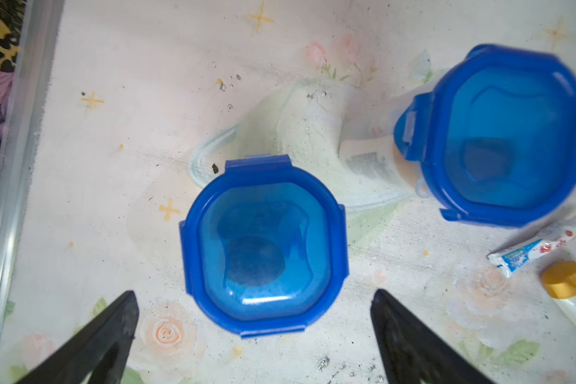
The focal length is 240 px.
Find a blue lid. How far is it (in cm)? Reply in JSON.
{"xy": [263, 232], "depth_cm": 12.0}
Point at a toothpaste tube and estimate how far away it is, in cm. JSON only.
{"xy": [522, 251], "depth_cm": 26.7}
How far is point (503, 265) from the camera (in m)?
0.27
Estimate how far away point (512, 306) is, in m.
0.28
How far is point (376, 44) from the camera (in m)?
0.26
